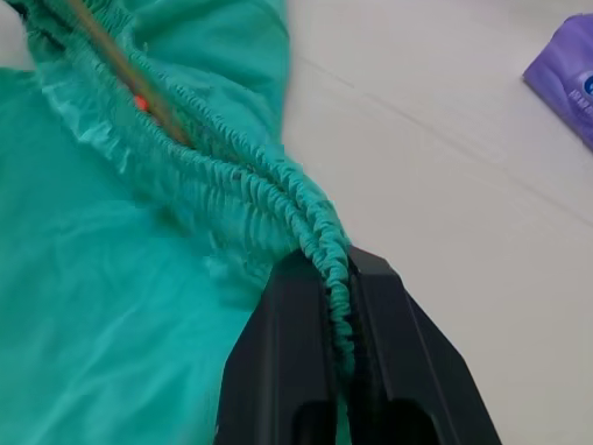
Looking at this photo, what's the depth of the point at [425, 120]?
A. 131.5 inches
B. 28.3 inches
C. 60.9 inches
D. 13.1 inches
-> D
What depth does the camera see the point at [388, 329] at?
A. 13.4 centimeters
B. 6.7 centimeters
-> B
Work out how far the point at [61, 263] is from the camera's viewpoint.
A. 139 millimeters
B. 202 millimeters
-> B
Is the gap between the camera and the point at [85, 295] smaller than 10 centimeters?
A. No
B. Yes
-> A
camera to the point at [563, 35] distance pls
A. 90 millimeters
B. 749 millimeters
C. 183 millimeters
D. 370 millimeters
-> D
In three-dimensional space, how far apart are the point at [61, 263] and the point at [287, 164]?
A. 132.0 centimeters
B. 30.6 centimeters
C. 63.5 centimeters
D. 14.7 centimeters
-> D
